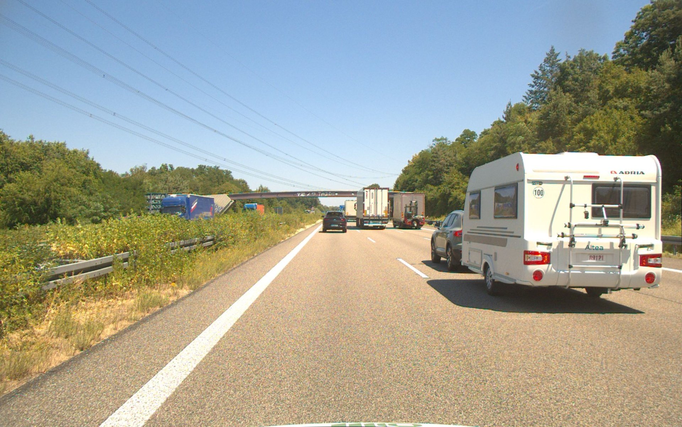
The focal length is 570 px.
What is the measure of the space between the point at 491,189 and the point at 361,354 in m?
5.91

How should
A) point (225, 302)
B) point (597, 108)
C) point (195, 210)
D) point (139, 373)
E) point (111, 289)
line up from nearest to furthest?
point (139, 373)
point (225, 302)
point (111, 289)
point (597, 108)
point (195, 210)

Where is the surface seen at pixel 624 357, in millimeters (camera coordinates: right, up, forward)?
(3033, -1524, 6245)

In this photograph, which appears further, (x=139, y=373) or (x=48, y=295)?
(x=48, y=295)

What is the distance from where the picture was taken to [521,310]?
923 cm

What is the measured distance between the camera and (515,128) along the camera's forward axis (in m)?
71.9

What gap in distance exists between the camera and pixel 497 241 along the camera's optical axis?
10.8 meters

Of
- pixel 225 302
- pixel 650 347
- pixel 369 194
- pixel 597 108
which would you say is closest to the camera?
pixel 650 347

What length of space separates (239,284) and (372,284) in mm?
2857

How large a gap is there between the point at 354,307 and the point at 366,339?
233cm

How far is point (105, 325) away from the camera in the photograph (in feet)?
23.6

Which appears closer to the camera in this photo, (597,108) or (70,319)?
(70,319)

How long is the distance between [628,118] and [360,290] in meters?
32.8

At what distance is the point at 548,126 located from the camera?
60215 millimetres

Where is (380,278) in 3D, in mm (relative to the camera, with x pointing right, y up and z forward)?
(815, -1562, 13768)

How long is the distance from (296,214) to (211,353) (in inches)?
2129

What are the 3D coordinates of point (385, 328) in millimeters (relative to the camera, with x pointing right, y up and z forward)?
(522, -1515, 7718)

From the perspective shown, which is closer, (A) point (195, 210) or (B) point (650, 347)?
(B) point (650, 347)

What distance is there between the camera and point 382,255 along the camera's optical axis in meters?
21.1

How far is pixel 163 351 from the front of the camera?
6385mm

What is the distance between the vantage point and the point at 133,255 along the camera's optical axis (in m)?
11.4

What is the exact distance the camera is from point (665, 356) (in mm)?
6319

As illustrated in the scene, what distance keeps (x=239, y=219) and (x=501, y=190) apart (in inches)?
576
